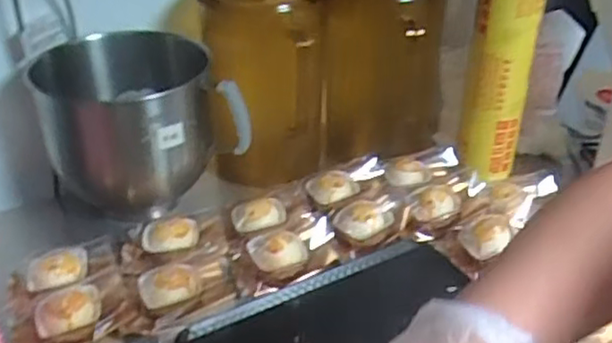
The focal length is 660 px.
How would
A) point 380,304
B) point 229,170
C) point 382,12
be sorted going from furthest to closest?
point 229,170 > point 382,12 > point 380,304

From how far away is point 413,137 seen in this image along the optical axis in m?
1.175

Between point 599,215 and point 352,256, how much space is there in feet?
1.795

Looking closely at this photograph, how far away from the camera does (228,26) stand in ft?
3.091

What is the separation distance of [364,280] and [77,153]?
40.8 cm

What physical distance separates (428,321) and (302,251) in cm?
58.4

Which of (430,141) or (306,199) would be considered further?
(430,141)

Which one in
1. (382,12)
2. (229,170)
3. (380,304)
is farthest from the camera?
(229,170)

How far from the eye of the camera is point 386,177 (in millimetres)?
969

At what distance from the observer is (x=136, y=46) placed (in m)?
0.982

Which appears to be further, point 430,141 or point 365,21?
point 430,141

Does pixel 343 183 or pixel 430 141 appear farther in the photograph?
pixel 430 141

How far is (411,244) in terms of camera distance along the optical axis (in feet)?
2.916

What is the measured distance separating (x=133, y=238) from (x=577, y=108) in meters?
0.771

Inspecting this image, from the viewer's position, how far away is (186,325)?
766mm

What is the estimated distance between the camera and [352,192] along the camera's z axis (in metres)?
0.955

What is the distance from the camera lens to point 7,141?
101.4cm

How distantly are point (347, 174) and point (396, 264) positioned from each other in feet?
0.610

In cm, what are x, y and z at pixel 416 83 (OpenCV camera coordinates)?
(17.8, -14.2, 105.7)

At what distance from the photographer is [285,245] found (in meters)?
0.829

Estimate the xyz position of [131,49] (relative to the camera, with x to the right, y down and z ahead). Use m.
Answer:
(-0.259, -0.181, 0.979)

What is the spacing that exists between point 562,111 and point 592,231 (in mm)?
893

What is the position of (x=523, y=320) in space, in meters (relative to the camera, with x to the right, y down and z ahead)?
(0.093, 0.063, 0.279)
